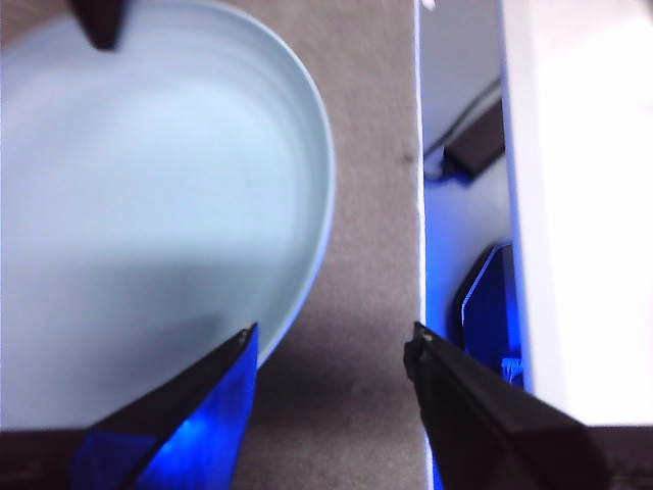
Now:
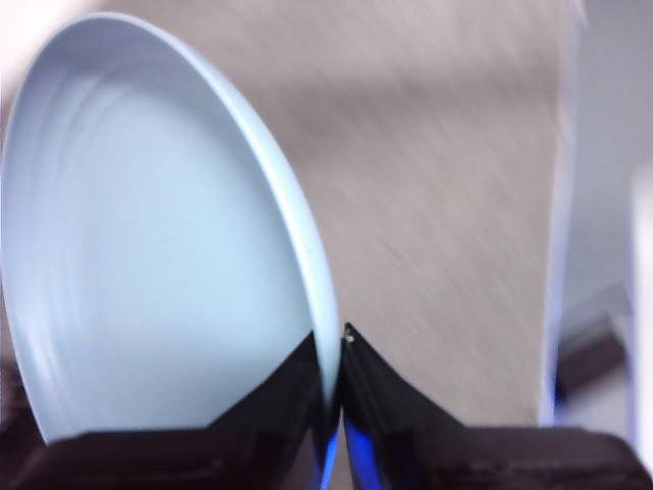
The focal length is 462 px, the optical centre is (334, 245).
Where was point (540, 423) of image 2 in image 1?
[414, 172]
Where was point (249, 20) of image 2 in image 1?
out of view
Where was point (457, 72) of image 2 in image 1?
out of view
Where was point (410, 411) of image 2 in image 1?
on the gripper
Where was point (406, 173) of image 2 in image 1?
out of view
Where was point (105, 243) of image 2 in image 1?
out of view
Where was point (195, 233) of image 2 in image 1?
out of view
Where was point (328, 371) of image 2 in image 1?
moved
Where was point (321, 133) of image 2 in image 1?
out of view
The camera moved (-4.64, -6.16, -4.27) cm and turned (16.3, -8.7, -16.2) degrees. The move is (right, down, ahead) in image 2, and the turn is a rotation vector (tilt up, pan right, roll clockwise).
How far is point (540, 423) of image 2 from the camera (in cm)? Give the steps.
Match in image 1: (414, 172)
Lens distortion: small
With the camera's turn undone = (414, 172) rotated by (-16.3, 8.7, 16.2) degrees = (488, 339)
Shift in y = 339 - 423 = -84 px
Pixels from centre = 339 - 245 = 94 px
Depth = (focal length · move down - pixels from centre · move ahead) / shift = (462 · (-6.16) - 94 · (-4.27)) / (-84) = (-2845.92 - (-401.38)) / (-84) = -2444.54 / (-84) = 29.1 cm
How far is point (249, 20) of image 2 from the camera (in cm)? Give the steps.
Match in image 1: out of view, so can't triangulate
Depth by eye ≈ 66.5 cm
